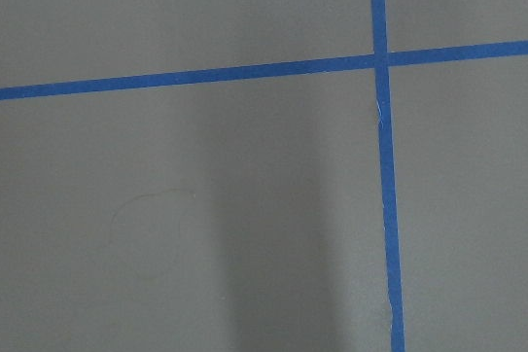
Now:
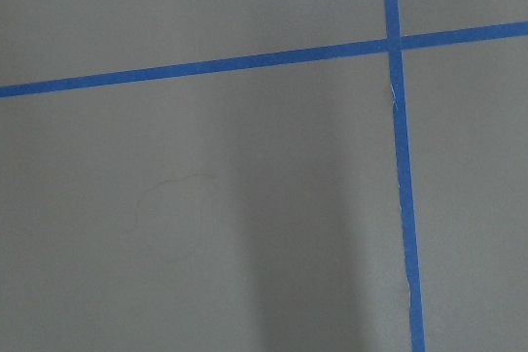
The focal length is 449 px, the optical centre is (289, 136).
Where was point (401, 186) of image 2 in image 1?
[385, 205]
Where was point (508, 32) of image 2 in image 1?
[496, 52]
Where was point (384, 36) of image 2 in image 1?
[371, 52]
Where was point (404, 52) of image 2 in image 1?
[390, 68]
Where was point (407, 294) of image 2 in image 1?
[390, 316]
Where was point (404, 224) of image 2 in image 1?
[387, 244]
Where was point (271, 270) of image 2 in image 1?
[250, 290]
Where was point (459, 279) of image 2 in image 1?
[442, 301]
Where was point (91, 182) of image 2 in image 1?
[62, 195]
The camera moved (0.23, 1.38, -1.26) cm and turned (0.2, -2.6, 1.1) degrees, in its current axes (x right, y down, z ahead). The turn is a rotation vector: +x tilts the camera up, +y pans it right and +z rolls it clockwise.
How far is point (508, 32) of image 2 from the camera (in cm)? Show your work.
Same point in image 1: (496, 52)
Lens distortion: small
With the camera's turn undone = (496, 52) rotated by (-0.2, 2.6, -1.1) degrees = (519, 48)
Parallax in y = 48 - 32 = 16 px
Pixels from centre = 48 - 136 = -88 px
Depth = (focal length * move down - pixels from centre * move ahead) / parallax = (449 * 1.38 - (-88) * (-1.26)) / 16 = (619.62 - 110.88) / 16 = 508.74 / 16 = 31.8 cm
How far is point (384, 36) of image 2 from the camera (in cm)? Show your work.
Same point in image 1: (371, 52)
Lens distortion: small
With the camera's turn undone = (371, 52) rotated by (-0.2, 2.6, -1.1) degrees = (391, 51)
Parallax in y = 51 - 36 = 15 px
Pixels from centre = 51 - 136 = -85 px
Depth = (focal length * move down - pixels from centre * move ahead) / parallax = (449 * 1.38 - (-85) * (-1.26)) / 15 = (619.62 - 107.1) / 15 = 512.52 / 15 = 34.2 cm
